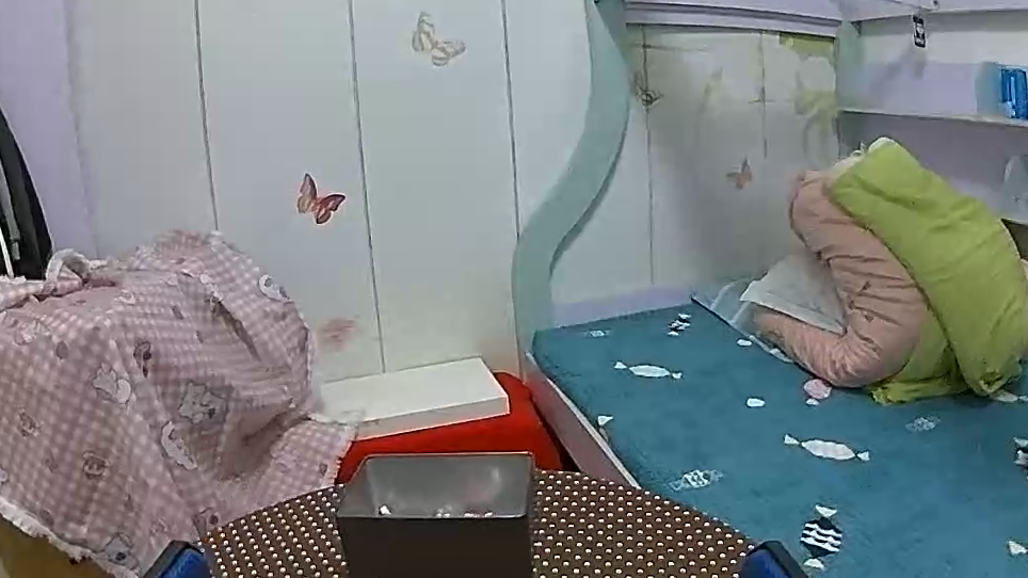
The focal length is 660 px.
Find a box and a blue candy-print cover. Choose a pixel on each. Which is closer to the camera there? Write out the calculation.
Box: pixel (437, 535), depth ≈ 46.1 cm
Blue candy-print cover: pixel (954, 503), depth ≈ 87.2 cm
Compare the depths: 46.1 < 87.2
Closer to the camera: box
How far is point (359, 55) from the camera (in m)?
1.534
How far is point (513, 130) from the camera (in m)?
1.677
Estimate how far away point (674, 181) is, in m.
1.799
